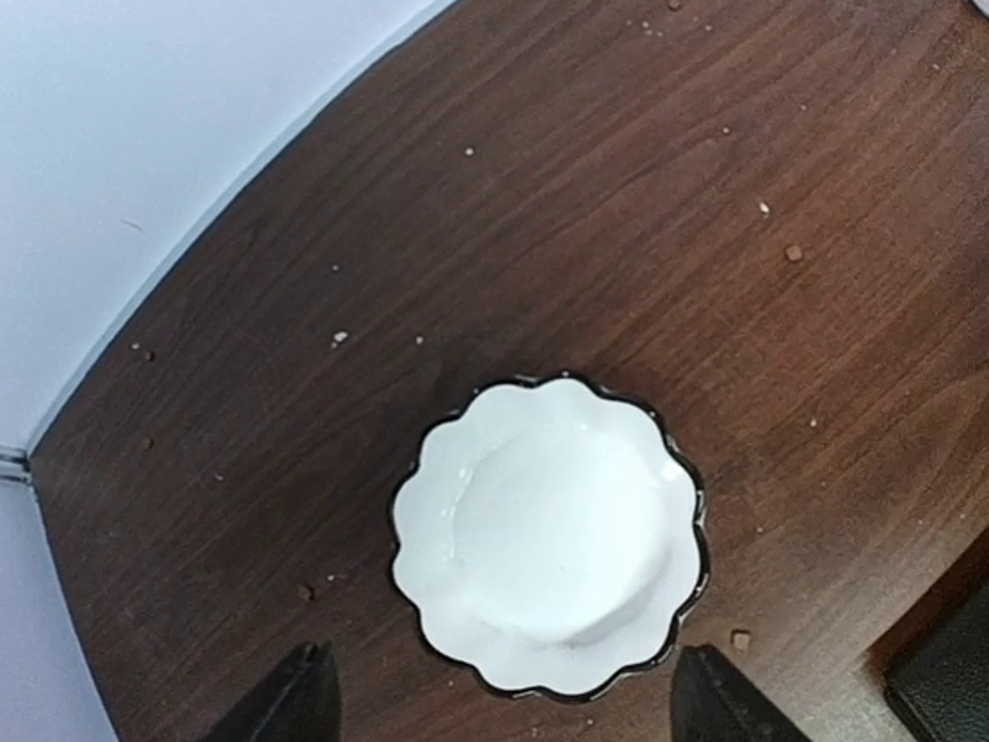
[INFO] sideways alignment to the white scalloped bowl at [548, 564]: Right 0.019 m
[INFO] forward reach from fingertips to the white scalloped bowl: 0.125 m
